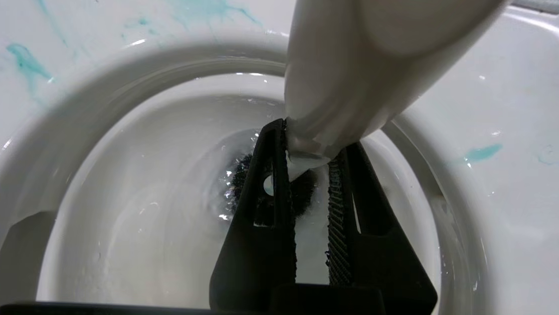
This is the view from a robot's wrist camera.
Question: I'd like the distance from the camera to the surface at column 89, row 149. In cm, please.
Answer: 22.5 centimeters

Question: I'd like the distance from the camera to the surface at column 548, row 240. In cm, please.
Answer: 15.7 centimeters

Question: I'd like the distance from the camera to the surface at column 195, row 142. In cm, please.
Answer: 28.4 centimeters

Question: I'd like the distance from the camera to the surface at column 547, row 245. In cm, please.
Answer: 15.8 centimeters

Question: I'd like the distance from the camera to the surface at column 521, row 225. In cm, please.
Answer: 15.7 centimeters

Question: I'd like the distance from the camera to the surface at column 523, row 34. In cm, please.
Answer: 14.7 centimeters

